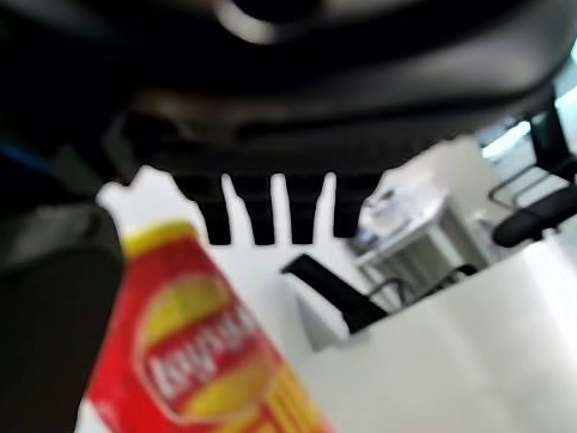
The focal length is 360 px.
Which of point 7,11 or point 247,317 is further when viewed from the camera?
point 247,317

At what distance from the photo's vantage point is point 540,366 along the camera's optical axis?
0.255 metres

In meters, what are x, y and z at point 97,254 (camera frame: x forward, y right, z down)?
(0.064, -0.034, 0.007)

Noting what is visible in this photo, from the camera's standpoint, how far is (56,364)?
0.062 meters

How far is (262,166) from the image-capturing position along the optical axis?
7.4 centimetres

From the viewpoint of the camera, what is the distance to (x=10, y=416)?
0.187 feet

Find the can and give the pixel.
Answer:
(210, 400)

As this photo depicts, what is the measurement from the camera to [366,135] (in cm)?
6.3

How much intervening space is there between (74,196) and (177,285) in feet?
0.253

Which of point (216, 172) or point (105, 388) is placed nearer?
point (216, 172)

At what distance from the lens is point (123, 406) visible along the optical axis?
11.7cm

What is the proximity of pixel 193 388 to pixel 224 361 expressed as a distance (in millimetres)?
14

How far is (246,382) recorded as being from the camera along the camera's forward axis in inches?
5.08

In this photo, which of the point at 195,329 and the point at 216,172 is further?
the point at 195,329

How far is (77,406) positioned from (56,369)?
13 millimetres

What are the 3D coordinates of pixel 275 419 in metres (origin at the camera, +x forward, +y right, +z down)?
(0.126, -0.005, 0.075)

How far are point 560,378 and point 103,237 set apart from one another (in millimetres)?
299

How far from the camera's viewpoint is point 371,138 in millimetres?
63
